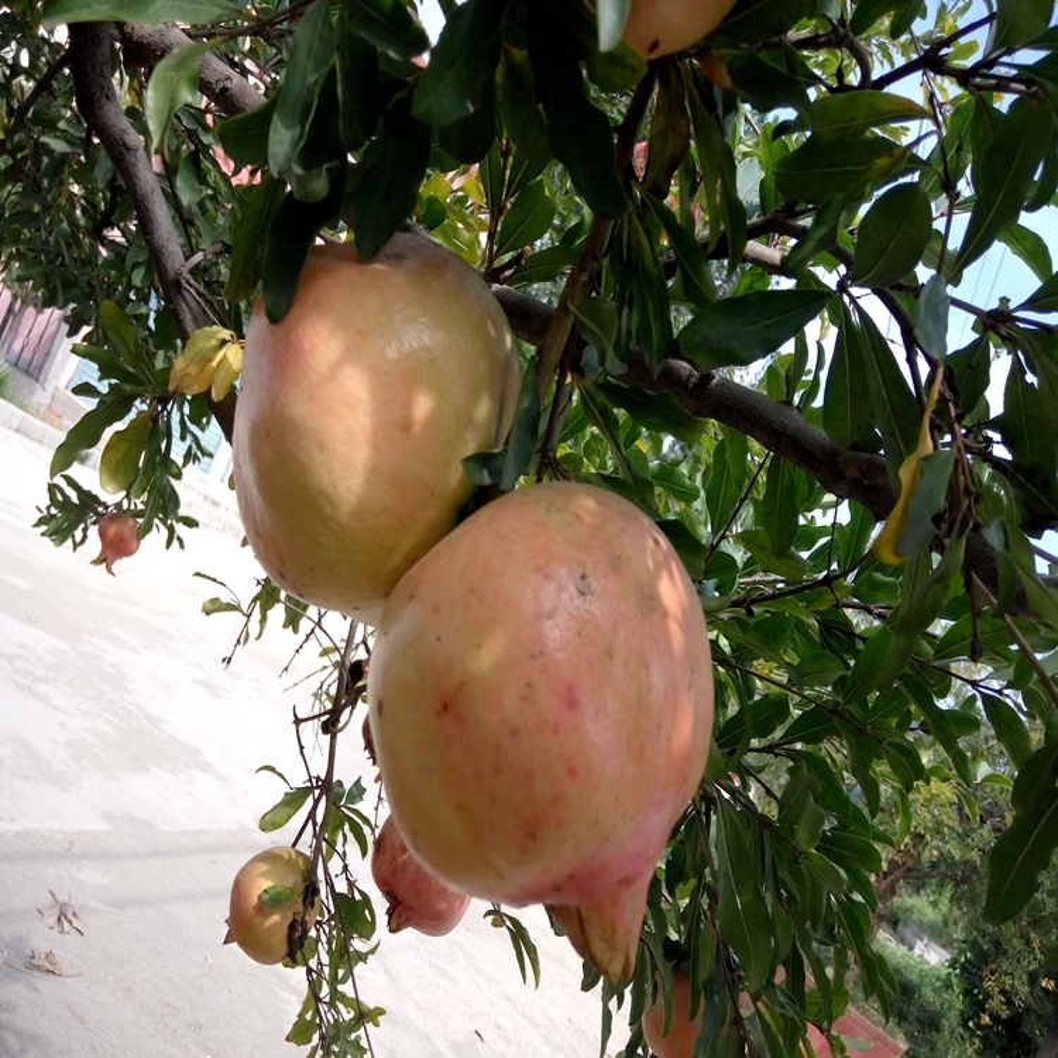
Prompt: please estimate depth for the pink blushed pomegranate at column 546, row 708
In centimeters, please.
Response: 34.1 cm

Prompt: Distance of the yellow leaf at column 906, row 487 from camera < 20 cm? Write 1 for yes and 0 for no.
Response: 0

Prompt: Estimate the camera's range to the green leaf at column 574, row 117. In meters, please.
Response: 0.395 m

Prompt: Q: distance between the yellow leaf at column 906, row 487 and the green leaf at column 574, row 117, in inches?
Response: 5.3 in

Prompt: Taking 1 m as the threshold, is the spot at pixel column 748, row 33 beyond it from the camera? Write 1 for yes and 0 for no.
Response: 0

